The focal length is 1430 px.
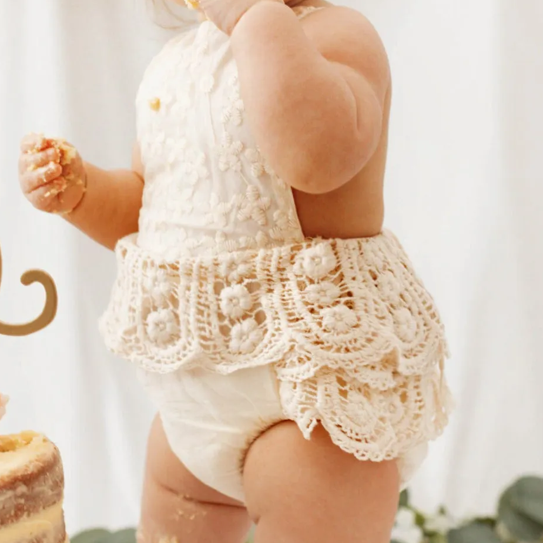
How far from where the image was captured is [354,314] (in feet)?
4.54

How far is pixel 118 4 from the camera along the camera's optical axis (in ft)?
7.55

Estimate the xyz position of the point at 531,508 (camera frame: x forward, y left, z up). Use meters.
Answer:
(2.37, -0.42, -0.38)

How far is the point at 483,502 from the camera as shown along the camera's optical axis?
2404mm

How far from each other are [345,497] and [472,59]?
1.10 meters

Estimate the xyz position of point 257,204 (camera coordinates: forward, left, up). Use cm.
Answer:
(139, 1, 7)

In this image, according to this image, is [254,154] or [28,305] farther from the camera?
[28,305]

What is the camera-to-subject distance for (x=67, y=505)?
231 cm

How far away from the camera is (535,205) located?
2375 mm

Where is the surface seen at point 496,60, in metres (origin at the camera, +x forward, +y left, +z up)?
(2.28, -0.36, 0.34)

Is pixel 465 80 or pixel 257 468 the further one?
pixel 465 80

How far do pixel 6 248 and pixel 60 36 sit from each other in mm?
352

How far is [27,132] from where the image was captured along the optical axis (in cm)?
224

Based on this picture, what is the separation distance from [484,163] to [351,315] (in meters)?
1.01

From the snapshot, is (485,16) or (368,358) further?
(485,16)

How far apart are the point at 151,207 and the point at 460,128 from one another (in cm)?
98

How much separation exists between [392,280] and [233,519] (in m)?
0.36

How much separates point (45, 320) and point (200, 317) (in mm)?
193

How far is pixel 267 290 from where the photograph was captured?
4.55 feet

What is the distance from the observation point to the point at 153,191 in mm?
1476

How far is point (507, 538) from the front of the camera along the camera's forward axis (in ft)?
7.81
